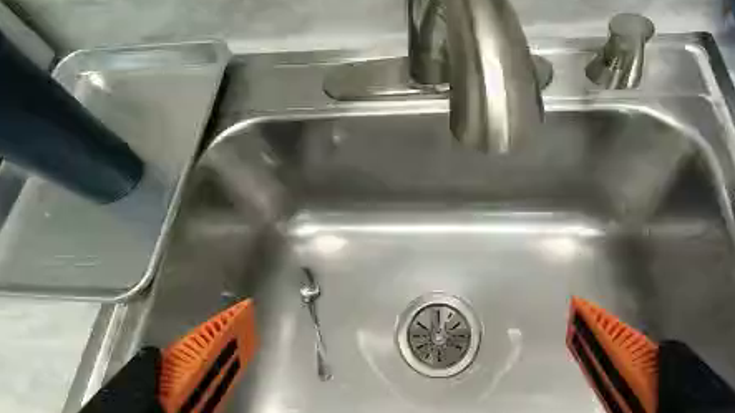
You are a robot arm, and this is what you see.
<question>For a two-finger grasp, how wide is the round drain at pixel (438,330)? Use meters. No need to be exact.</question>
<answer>0.11</answer>
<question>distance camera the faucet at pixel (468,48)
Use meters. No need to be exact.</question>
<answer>0.21</answer>
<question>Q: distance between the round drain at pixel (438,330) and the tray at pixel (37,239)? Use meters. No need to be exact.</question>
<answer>0.48</answer>
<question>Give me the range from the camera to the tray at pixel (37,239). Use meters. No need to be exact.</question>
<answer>0.42</answer>
